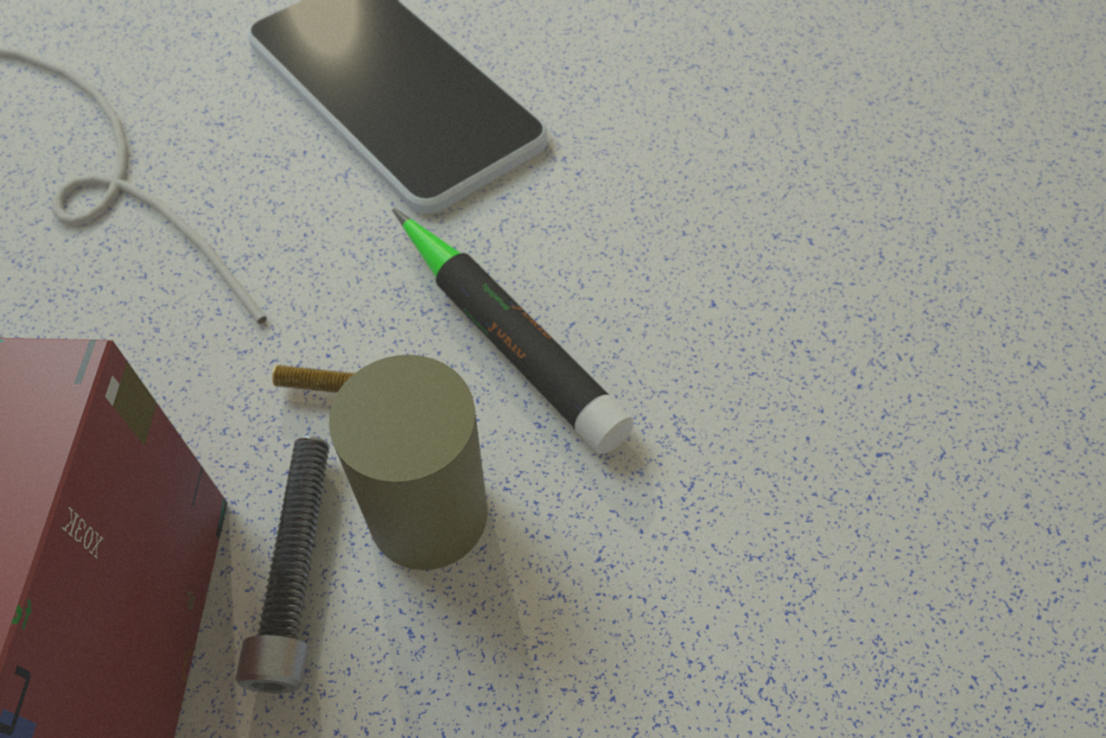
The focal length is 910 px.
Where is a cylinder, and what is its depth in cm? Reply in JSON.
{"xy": [412, 459], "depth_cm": 23.6}
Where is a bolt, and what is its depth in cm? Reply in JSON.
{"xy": [288, 579], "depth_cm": 27.1}
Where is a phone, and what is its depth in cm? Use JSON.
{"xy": [399, 97], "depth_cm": 39.1}
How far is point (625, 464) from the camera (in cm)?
30.7
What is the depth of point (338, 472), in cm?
30.5
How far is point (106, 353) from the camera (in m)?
0.22
